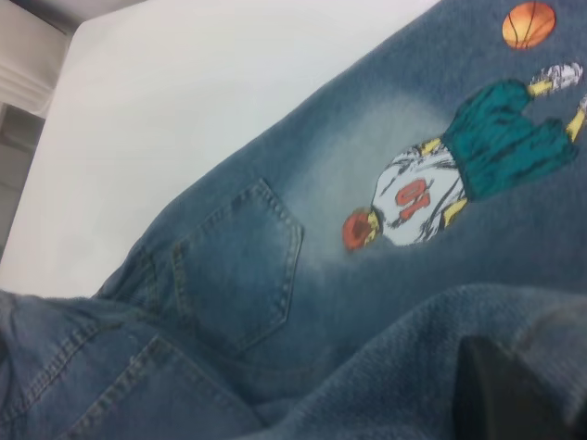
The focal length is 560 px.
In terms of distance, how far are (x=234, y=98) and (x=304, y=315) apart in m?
0.23

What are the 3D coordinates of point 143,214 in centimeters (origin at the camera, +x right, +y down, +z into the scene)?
(-15.4, -0.6, 57.7)

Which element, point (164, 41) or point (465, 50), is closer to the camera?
point (465, 50)

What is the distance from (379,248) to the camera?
361mm

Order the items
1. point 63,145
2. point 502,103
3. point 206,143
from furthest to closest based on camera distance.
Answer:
point 63,145
point 206,143
point 502,103

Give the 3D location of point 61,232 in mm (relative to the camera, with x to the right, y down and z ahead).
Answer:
(-280, 16, 685)

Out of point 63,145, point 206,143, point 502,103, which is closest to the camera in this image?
point 502,103

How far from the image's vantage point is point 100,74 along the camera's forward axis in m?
0.72

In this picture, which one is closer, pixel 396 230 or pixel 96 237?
pixel 396 230

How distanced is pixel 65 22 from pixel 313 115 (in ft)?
2.43

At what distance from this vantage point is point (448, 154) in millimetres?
345

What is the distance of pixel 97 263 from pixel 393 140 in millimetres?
380

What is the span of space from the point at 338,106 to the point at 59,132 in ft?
1.60

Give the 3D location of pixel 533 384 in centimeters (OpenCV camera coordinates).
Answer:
(4.9, 3.4, 11.8)

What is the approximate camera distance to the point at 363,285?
362 millimetres

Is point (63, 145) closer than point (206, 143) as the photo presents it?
No

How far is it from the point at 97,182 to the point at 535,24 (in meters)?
0.49

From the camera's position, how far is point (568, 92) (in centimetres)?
30.9

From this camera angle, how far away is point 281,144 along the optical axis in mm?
448

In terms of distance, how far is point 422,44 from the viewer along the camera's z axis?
0.38 meters

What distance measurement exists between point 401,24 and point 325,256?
0.571 ft

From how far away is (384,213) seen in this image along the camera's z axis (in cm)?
36.5

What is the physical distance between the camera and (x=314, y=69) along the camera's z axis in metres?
0.46
